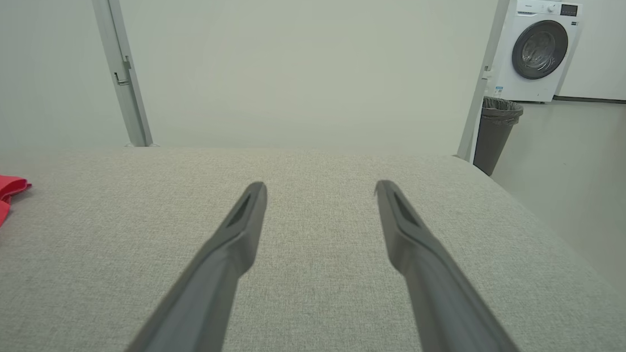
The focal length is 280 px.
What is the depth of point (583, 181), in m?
1.362
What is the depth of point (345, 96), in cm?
75.8
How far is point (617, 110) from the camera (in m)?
2.442
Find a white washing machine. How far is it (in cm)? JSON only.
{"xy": [539, 50], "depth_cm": 239.1}
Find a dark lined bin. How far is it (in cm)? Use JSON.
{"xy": [494, 135], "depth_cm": 111.1}
